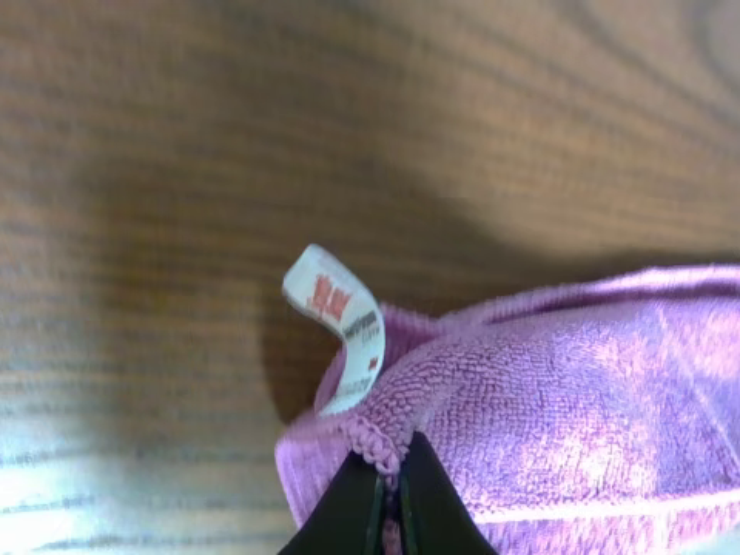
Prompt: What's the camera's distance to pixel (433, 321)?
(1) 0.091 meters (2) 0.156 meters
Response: (2)

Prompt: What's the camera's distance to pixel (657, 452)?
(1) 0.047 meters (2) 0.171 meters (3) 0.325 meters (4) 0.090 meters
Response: (2)

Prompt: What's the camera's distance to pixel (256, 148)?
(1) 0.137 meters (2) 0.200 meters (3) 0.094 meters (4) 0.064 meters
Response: (1)

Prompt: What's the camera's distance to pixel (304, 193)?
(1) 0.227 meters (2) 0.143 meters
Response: (2)

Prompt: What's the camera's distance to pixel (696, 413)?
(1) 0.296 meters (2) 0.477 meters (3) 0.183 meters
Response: (3)

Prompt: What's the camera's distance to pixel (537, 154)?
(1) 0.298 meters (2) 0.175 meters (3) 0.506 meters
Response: (2)

